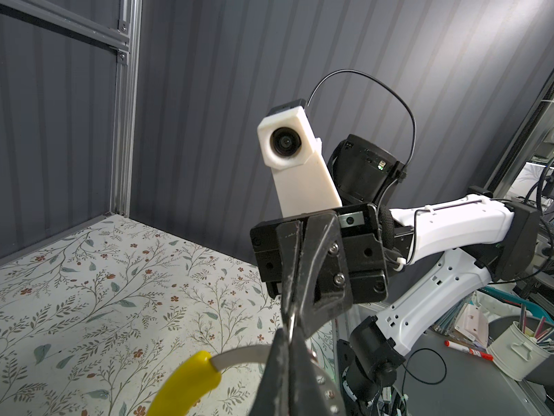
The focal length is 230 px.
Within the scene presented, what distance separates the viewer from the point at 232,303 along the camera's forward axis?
573 mm

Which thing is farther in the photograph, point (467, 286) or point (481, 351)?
point (481, 351)

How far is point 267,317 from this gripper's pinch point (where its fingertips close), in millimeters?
513

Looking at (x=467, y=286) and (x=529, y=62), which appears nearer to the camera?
(x=467, y=286)

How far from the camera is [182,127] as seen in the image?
0.685 m

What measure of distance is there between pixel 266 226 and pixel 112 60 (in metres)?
0.701

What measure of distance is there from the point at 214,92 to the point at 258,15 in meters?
0.203

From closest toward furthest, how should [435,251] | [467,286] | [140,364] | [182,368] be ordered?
[182,368]
[435,251]
[467,286]
[140,364]

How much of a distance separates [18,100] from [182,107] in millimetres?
312

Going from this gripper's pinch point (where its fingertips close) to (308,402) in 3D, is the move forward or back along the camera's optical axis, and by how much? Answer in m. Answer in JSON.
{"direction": "back", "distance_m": 0.034}

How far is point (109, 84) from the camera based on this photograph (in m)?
0.634

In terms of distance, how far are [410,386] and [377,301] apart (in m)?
0.507

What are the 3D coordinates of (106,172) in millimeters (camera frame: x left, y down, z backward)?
(506, -100, -719)

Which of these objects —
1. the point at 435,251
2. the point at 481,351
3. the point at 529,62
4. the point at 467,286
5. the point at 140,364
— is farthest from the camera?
the point at 481,351

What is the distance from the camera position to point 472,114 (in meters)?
0.546

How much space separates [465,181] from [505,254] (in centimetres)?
33.6

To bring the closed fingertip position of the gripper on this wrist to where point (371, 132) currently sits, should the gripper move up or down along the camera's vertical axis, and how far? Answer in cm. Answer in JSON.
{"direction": "up", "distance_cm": 23.4}

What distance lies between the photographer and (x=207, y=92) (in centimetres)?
64.2

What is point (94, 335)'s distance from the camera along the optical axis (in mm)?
424

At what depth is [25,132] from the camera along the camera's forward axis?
492 mm

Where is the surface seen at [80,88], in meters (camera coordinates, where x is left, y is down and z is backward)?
(0.458, -0.262, -0.567)

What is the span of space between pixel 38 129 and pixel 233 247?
524 mm

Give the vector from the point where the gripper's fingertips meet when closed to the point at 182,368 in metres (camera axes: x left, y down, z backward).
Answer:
(0.047, 0.019, -0.016)

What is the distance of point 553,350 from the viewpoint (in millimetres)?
584

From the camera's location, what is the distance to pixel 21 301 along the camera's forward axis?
44.2 centimetres

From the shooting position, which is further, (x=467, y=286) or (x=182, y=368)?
(x=467, y=286)

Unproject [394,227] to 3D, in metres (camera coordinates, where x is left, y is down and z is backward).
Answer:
(-0.157, 0.025, -0.302)
